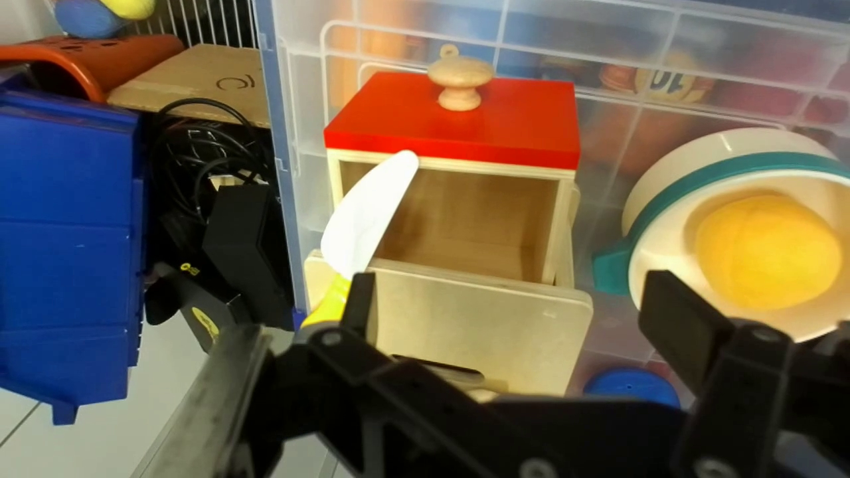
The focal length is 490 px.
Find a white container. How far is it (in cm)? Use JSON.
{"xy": [724, 160], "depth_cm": 24.8}
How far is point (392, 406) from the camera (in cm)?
8.7
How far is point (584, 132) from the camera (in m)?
0.301
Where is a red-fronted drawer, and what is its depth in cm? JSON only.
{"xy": [398, 127], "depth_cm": 22.6}
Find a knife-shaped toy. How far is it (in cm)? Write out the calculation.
Position in the image: (372, 212)
Opposite edges: (328, 222), (377, 247)
Apparent span = √((377 - 328)² + (247 - 222)²) = 55 px
Real span ≈ 2.6 cm
Distance from the camera = focal length × real span / apparent span = 490 × 2.6 / 55 = 23.2 cm
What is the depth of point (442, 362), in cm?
28.2
